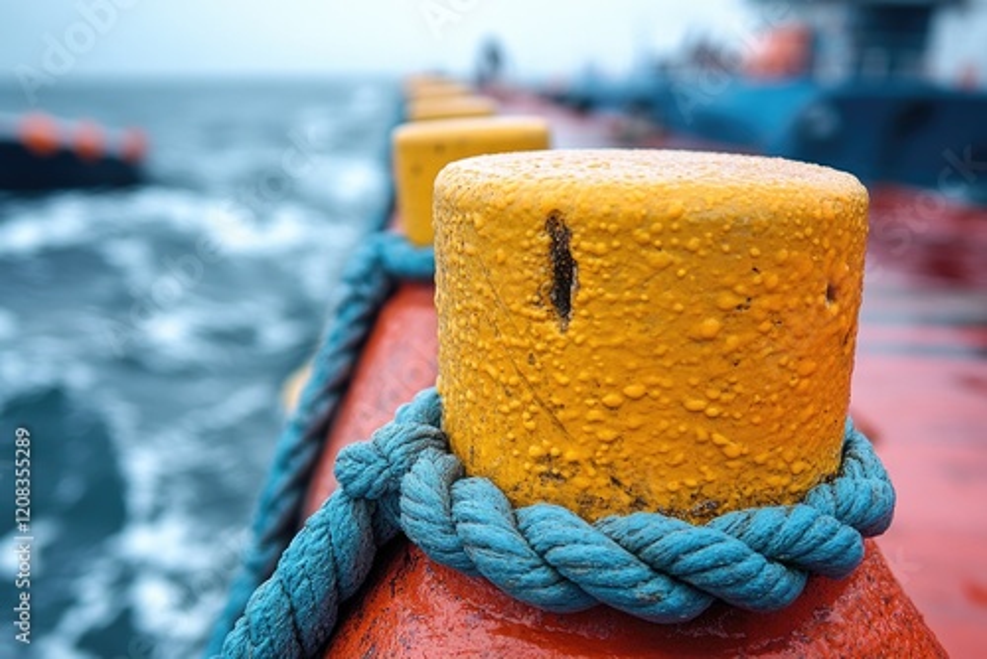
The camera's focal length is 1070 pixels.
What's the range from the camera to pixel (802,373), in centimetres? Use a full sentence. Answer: From where the picture was taken, pixel (802,373) is about 62.7 centimetres away.
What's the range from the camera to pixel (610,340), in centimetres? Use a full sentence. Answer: From where the picture was taken, pixel (610,340) is about 60.9 centimetres away.
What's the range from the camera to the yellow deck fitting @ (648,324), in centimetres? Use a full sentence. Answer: From where the picture was taken, the yellow deck fitting @ (648,324) is about 60.3 centimetres away.
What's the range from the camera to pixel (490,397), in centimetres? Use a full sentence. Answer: From where the picture was taken, pixel (490,397) is about 66.6 centimetres away.
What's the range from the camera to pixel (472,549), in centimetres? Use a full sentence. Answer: From where the picture was taken, pixel (472,549) is about 62.5 centimetres away.
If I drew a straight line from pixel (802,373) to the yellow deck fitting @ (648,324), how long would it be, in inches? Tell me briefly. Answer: Straight-line distance, pixel (802,373) to the yellow deck fitting @ (648,324): 4.0 inches.
